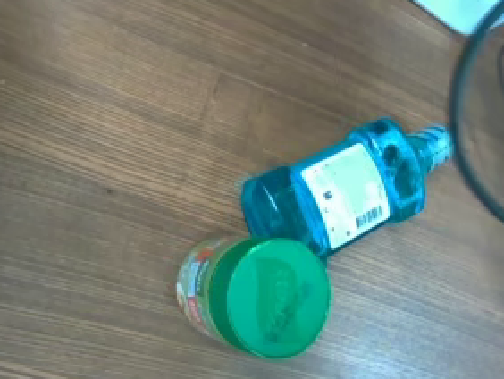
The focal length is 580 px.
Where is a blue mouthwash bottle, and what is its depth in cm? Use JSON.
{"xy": [320, 201], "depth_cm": 38.9}
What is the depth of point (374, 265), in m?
0.444
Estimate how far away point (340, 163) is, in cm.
39.9
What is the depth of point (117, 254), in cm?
36.8
